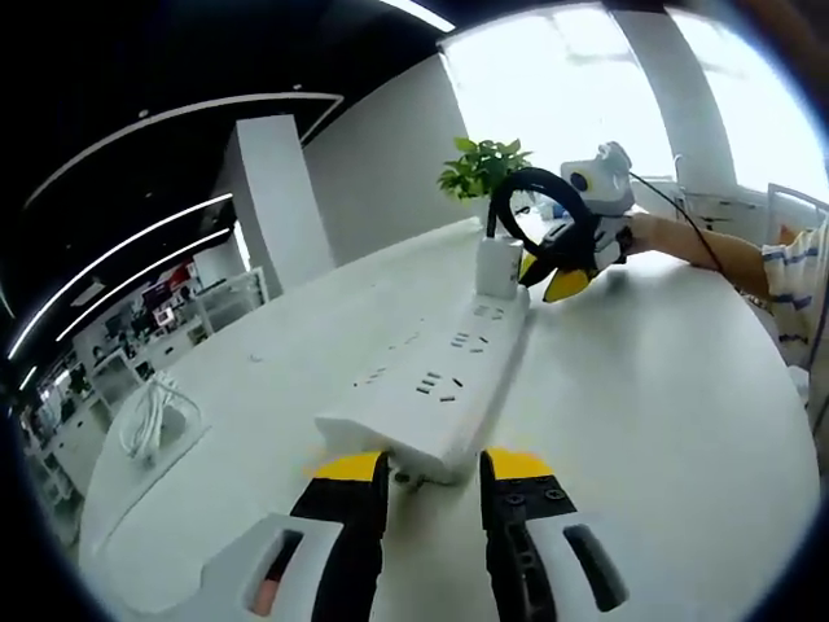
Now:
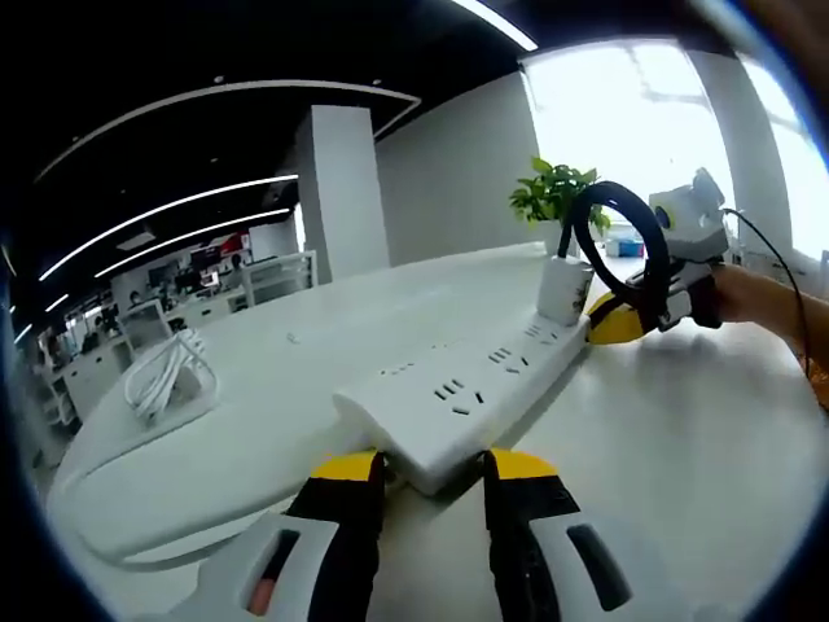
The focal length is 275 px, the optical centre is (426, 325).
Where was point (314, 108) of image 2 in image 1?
[238, 123]
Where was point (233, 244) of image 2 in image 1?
[180, 275]
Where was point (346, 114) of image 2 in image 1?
[270, 124]
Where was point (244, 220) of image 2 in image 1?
[187, 249]
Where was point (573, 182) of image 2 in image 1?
[498, 155]
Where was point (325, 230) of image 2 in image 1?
[267, 243]
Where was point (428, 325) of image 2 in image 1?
[374, 320]
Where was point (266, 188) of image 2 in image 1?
[202, 213]
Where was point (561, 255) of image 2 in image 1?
moved
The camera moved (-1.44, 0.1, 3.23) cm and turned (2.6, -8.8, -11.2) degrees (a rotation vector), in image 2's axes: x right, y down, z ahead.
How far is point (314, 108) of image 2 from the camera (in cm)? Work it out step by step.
Same point in image 1: (238, 123)
Lens distortion: too large to triangulate
Estimated depth ~ 206.4 cm
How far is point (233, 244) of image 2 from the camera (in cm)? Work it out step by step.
Same point in image 1: (180, 275)
Lens distortion: too large to triangulate
Estimated depth ~ 421.1 cm
